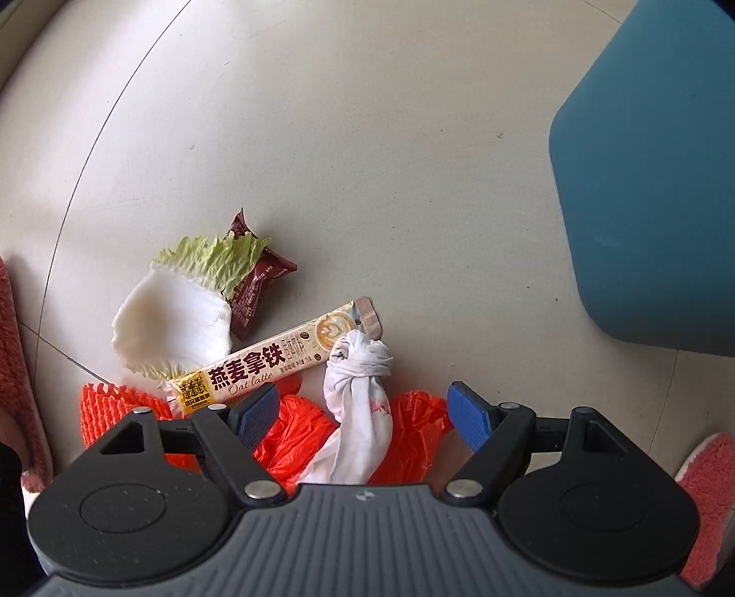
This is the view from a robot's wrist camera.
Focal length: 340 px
the orange plastic bag depth - 180 millimeters.
point-to-point distance the oat latte sachet at 275,362–the spot at 616,227 - 227 millimeters.
the spot at 240,131 observed depth - 231 millimeters.
greater camera distance (the brown wrapper at 257,289, the spot at 180,510) - The brown wrapper at 257,289.
camera-to-spot at 355,291 distance - 228 millimeters.
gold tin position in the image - Not found.
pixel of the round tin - Not visible.
